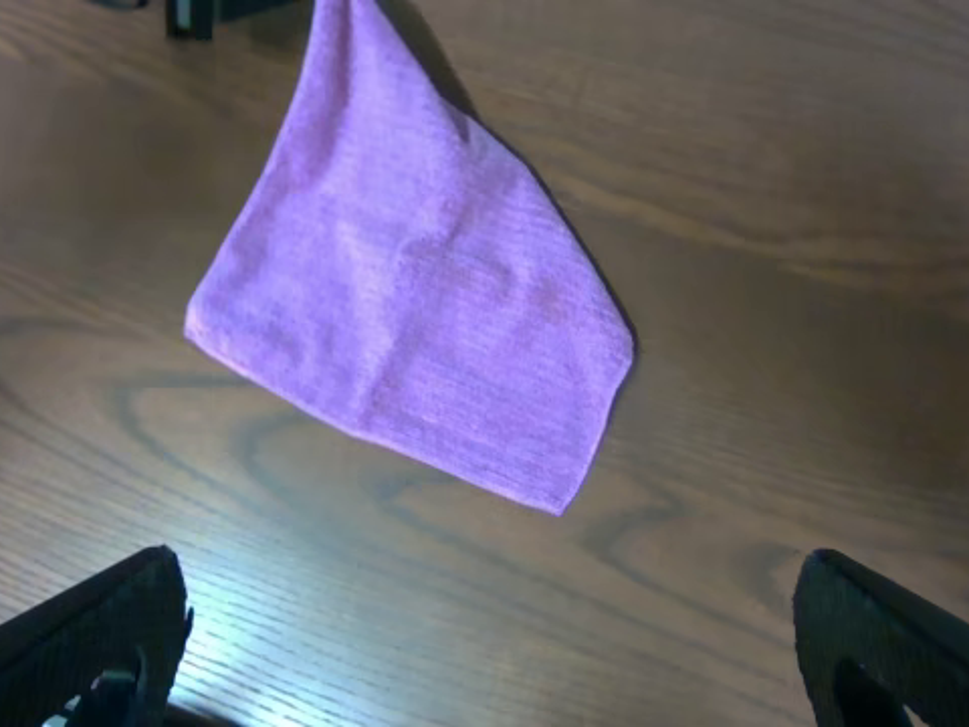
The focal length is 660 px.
How far away from the viewer does the cloth at pixel (402, 301) sit? Reply in plain English.
Looking through the camera, the cloth at pixel (402, 301) is about 436 mm away.

Please report the left/right offset of the cloth at pixel (402, 301) from the gripper. Reply in plain English.
For the fingers to line up with the cloth at pixel (402, 301), the hand should shift 54 mm left.

